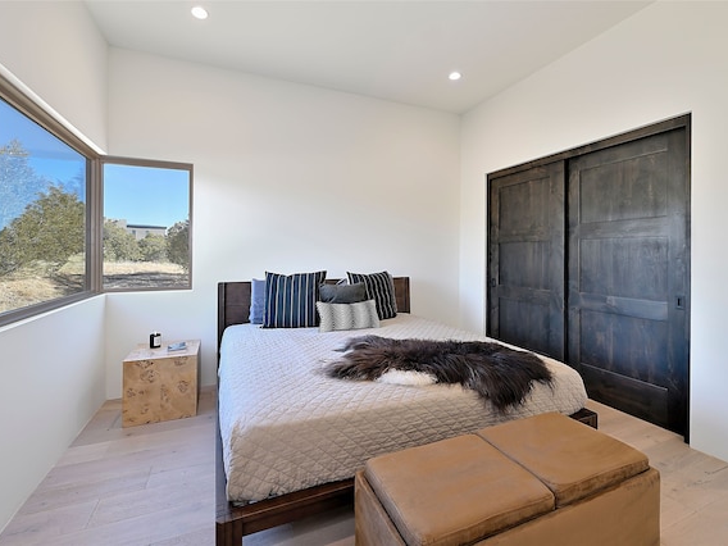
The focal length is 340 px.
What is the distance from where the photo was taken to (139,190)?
2925mm

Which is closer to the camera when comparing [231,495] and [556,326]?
[231,495]

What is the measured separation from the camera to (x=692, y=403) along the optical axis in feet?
7.45

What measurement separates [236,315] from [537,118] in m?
3.36

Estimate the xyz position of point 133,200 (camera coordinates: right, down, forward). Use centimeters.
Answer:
(-199, -62, 291)

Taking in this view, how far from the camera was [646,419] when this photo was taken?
8.45 feet

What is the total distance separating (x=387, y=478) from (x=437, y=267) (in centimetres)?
316

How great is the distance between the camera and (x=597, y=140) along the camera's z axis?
2.82 meters

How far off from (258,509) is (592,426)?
1772 millimetres

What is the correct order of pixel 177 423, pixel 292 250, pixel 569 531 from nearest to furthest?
pixel 569 531 → pixel 177 423 → pixel 292 250

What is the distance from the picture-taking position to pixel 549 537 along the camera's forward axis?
3.50 ft

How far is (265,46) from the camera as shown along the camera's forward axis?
2.80m

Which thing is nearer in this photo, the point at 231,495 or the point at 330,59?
the point at 231,495

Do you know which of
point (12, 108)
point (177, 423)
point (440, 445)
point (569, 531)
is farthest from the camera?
point (177, 423)

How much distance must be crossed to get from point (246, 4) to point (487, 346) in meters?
2.78

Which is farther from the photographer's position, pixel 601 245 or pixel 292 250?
pixel 292 250

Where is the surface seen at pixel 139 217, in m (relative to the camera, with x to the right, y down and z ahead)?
(-1.96, -0.48, 2.93)

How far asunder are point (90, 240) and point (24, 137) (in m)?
1.04

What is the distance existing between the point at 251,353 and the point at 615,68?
3364mm

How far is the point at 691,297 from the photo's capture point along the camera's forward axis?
229 cm

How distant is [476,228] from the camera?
4.07 m

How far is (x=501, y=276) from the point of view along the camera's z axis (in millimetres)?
3855

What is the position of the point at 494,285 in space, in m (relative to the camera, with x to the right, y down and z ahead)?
(1.46, 0.14, 3.92)
